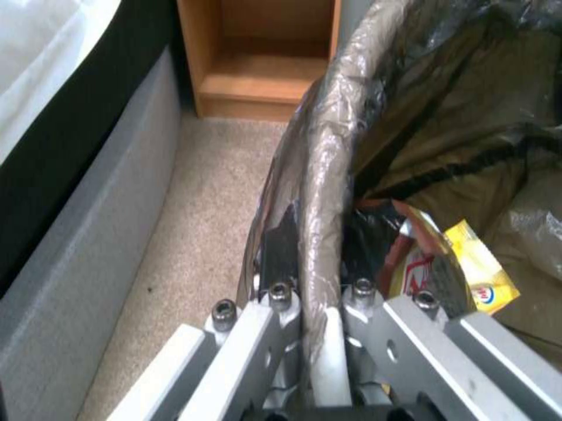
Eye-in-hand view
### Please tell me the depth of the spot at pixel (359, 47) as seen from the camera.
About 12.6 cm.

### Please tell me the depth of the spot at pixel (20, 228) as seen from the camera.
About 37.4 cm.

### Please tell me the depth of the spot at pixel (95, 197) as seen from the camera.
About 47.5 cm.

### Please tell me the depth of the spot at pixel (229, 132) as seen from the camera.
About 85.5 cm.

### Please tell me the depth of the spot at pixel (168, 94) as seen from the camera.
About 74.8 cm.

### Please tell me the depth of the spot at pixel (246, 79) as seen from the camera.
About 88.3 cm.

